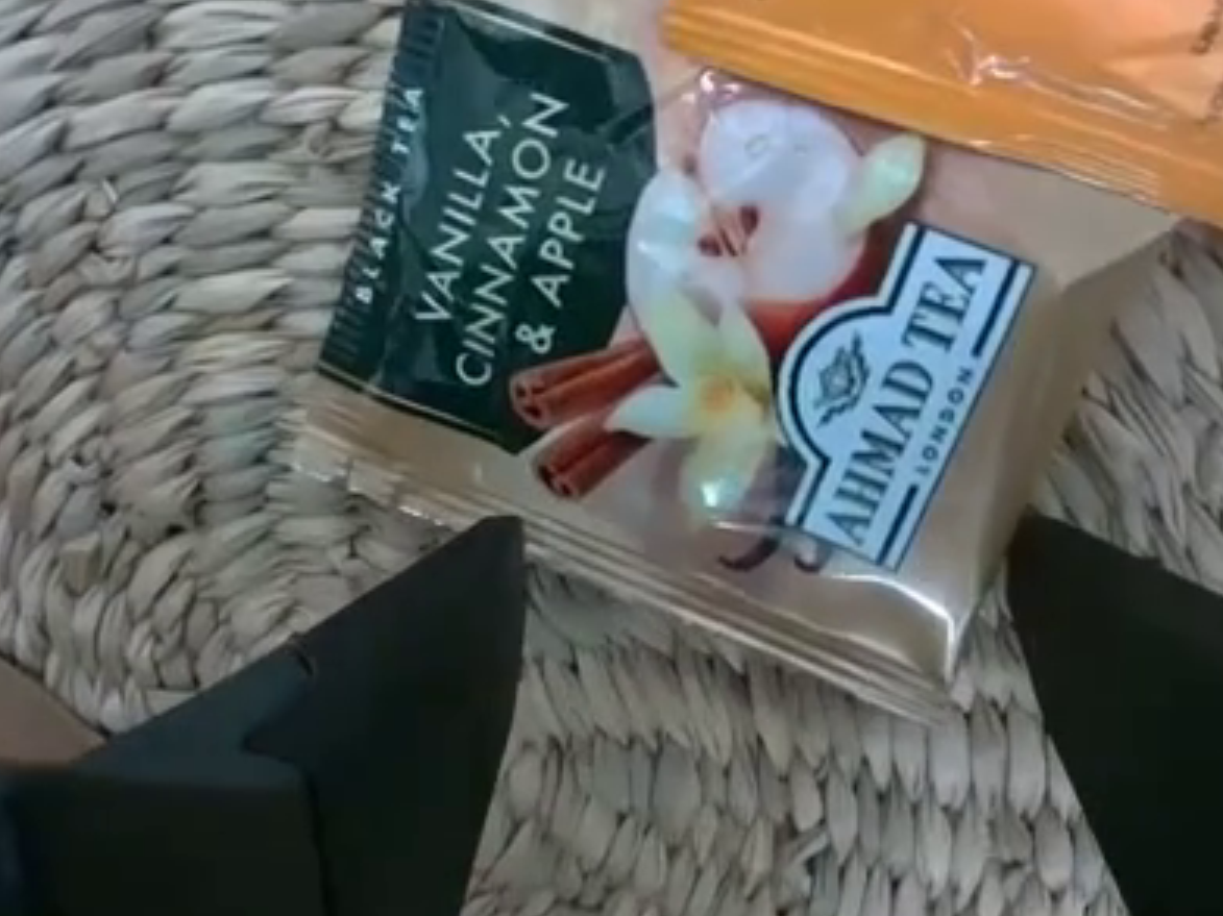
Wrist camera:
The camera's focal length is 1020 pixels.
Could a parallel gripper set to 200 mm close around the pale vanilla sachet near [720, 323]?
yep
